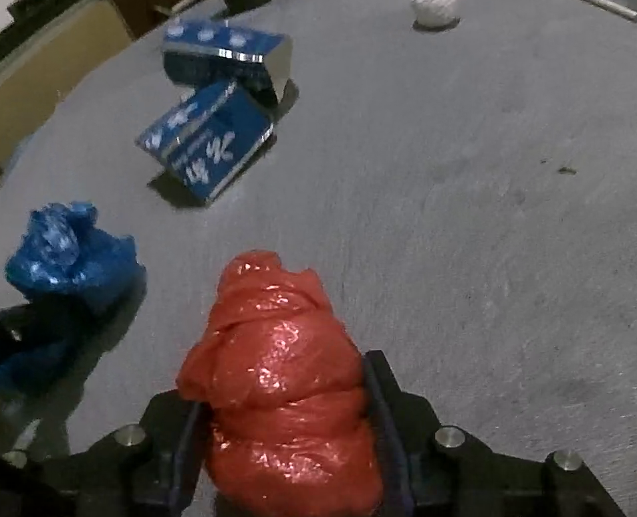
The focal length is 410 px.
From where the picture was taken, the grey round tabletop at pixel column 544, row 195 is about 16.9 cm away.
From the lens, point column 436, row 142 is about 21.2 cm away.
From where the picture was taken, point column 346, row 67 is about 29.3 cm away.
